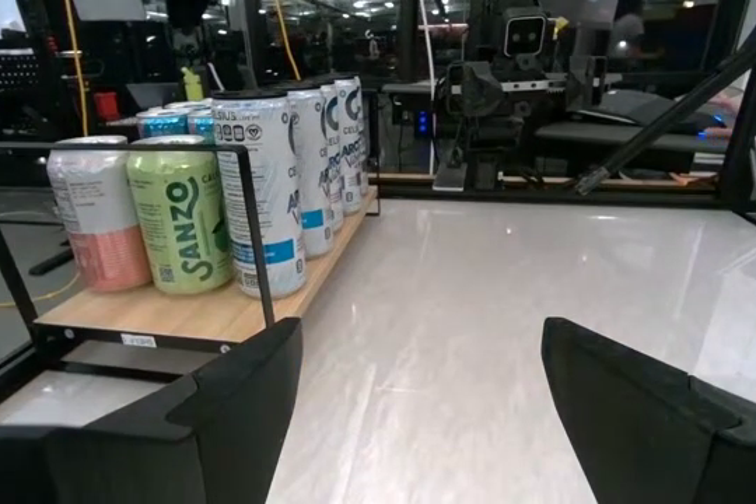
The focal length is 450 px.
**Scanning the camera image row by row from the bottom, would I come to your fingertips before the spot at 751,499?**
No.

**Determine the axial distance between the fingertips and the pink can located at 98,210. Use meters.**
The axial distance from the jaws to the pink can located at 98,210 is 0.238 m.

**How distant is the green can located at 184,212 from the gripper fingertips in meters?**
From the end effector fingertips to the green can located at 184,212 it is 0.288 m.

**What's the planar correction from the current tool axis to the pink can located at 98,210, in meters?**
To center the pink can located at 98,210 on the tool axis, the gripper moves 0.224 m to the left and 0.029 m down.

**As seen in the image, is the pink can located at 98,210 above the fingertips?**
Yes.

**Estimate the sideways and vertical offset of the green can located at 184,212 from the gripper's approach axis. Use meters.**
The sideways and vertical offset from the gripper's axis to the green can located at 184,212 is 0.159 m to the left and 0.030 m down.

